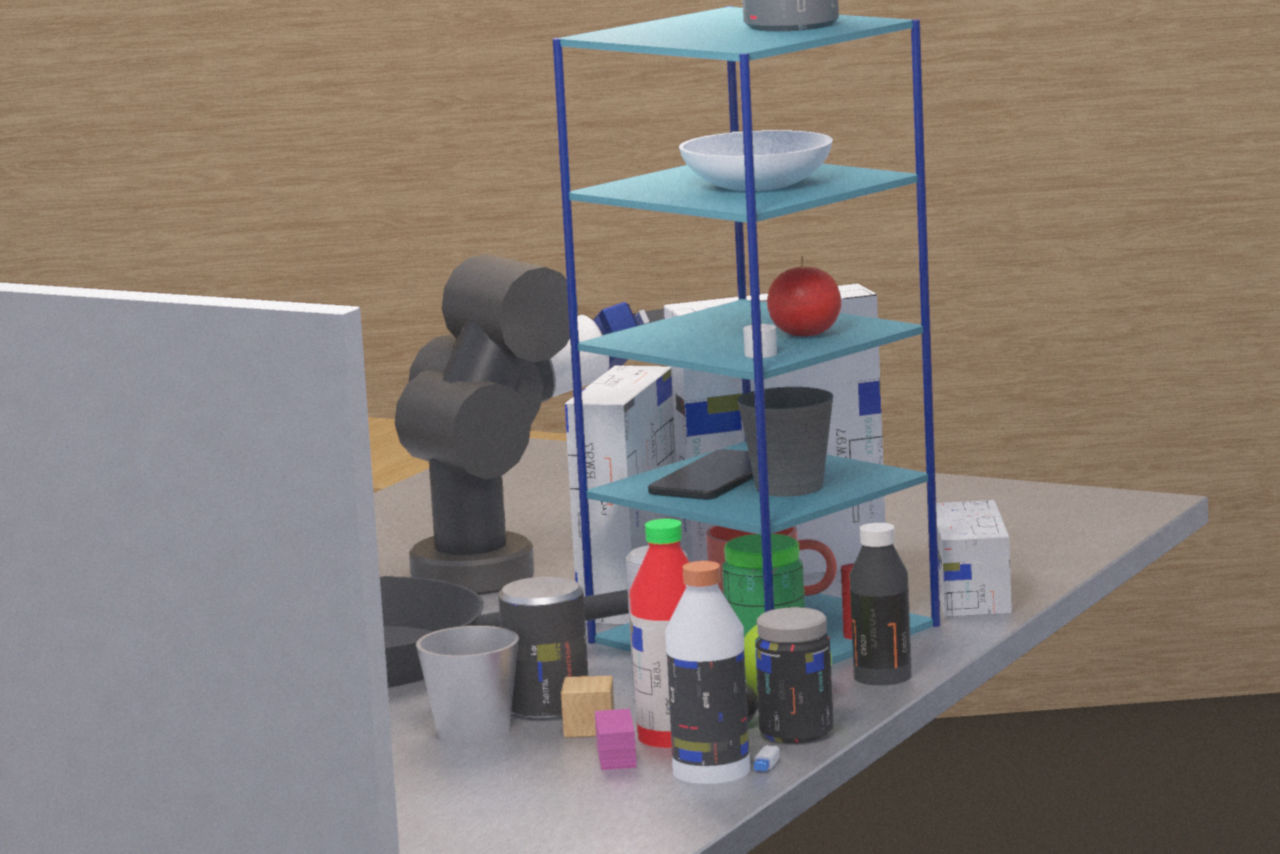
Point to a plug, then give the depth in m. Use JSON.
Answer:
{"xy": [766, 758], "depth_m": 2.951}

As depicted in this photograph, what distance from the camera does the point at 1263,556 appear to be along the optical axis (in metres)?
5.820

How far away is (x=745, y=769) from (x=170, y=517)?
718 mm

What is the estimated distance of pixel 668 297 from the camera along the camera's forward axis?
564.4 cm

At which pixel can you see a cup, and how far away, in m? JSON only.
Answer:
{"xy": [470, 681], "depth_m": 3.036}

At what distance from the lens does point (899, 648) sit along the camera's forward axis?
10.336 feet

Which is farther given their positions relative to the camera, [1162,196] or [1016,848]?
[1162,196]

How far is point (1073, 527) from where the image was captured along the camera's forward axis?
3.618 m

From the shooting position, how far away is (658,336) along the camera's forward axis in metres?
3.264

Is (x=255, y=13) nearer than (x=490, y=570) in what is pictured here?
No

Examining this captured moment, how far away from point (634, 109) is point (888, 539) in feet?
8.250

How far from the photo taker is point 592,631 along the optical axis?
3.316 metres

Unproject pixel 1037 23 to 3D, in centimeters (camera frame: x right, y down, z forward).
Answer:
(61.8, -62.7, 558.8)

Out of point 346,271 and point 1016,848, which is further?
point 346,271

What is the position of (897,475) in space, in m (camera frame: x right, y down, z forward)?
(0.235, 0.044, 3.283)

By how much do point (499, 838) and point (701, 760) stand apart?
19.4 centimetres

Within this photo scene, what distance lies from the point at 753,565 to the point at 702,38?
1.539ft

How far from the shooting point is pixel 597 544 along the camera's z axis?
336.0 cm

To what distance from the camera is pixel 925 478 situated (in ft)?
10.759
